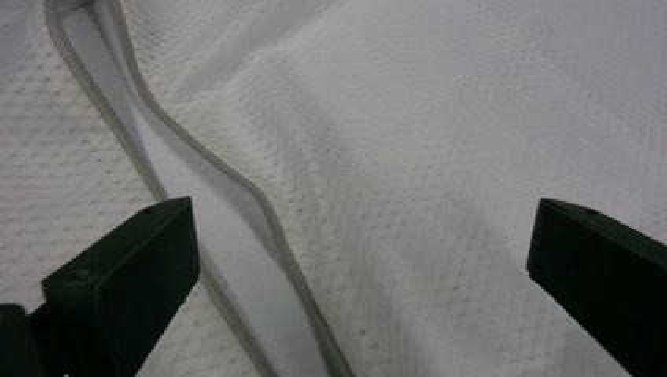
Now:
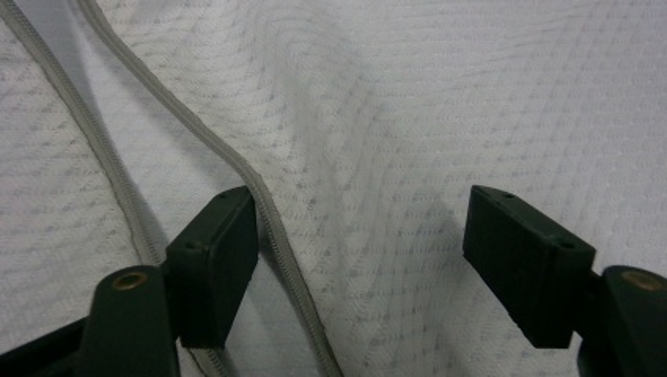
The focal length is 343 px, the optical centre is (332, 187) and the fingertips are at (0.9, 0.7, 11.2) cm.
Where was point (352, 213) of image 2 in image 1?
[326, 212]
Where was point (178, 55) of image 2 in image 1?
[204, 121]
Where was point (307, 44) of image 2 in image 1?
[291, 110]
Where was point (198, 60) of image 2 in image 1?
[218, 123]
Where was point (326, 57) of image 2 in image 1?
[304, 117]
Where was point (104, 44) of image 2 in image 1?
[155, 116]
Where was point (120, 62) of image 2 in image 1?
[166, 126]
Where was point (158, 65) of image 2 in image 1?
[192, 127]
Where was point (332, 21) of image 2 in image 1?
[307, 94]
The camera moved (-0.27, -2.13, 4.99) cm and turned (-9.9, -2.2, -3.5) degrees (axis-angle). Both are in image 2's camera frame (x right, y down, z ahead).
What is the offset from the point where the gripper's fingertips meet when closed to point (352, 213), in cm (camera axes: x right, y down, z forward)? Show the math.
In image 1: (326, 212)
Lens distortion: small
Without the rotation = (326, 212) rotated by (9.9, 2.2, 3.5) degrees = (339, 153)
Parallax in y = 153 - 213 = -60 px
Pixels from centre = 153 - 187 = -34 px
Depth = (focal length * move down - pixels from centre * move ahead) / parallax = (343 * (-2.13) - (-34) * 4.99) / (-60) = (-730.59 - (-169.66)) / (-60) = -560.93 / (-60) = 9.3 cm
Right of the camera = (x - centre x) * depth / focal length = (352 - 332) * 9.3 / 343 = 0.5 cm
Down from the camera = (y - centre y) * depth / focal length = (213 - 187) * 9.3 / 343 = 0.7 cm
Offset = (right, down, depth) - fingertips = (0.5, 0.7, 9.3) - (0.9, 0.7, 11.2) = (-0.4, 0.0, -1.9) cm
Would the fingertips close on that exact spot? yes
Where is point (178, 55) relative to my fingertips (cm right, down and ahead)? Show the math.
In image 1: (204, 121)
Lens distortion: small
Without the rotation = (204, 121) rotated by (9.9, 2.2, 3.5) degrees = (219, 50)
Parallax in x = 219 - 178 = 41 px
Pixels from centre = 219 - 332 = -113 px
Depth = (focal length * move right - pixels from centre * move ahead) / parallax = (343 * (-0.27) - (-113) * 4.99) / 41 = (-92.61 - (-563.87)) / 41 = 471.26 / 41 = 11.5 cm
Right of the camera = (x - centre x) * depth / focal length = (178 - 332) * 11.5 / 343 = -5.2 cm
Down from the camera = (y - centre y) * depth / focal length = (55 - 187) * 11.5 / 343 = -4.4 cm
Offset = (right, down, depth) - fingertips = (-5.2, -4.4, 11.5) - (0.9, 0.7, 11.2) = (-6.1, -5.1, 0.3) cm
Would the fingertips close on that exact spot? no
